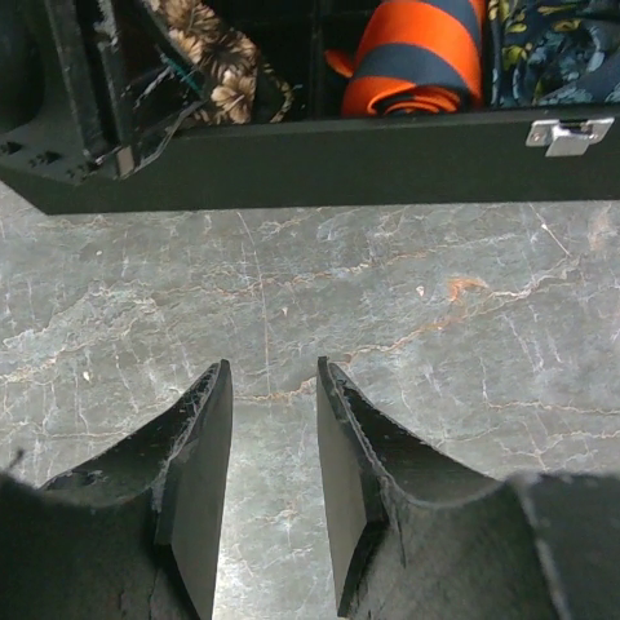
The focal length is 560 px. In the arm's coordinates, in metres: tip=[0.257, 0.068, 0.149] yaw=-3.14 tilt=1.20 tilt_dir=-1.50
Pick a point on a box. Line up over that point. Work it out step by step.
Box: at (380, 162)
Going straight down, the gripper lands at: (328, 427)
Offset right in the image ≈ 0.034 m
Offset up in the image ≈ 0.119 m
Image right, in the arm's axes = (cos(yaw), sin(yaw)) = (cos(-3.14), sin(-3.14)) = (-1.000, -0.002)
Image up, in the arm's axes = (-sin(yaw), cos(yaw)) = (0.002, -1.000)
Move = offset right · image right + offset up · image up = 0.034 · (-1.000, -0.002) + 0.119 · (0.002, -1.000) = (-0.034, -0.119) m
Target = tip + move = (0.257, 0.068) + (-0.034, -0.119) = (0.223, -0.051) m
Length of the move = √((-0.034)² + (-0.119)²) = 0.124 m
Lined up before moving (within 0.02 m)? 0.124 ≥ 0.02, so no
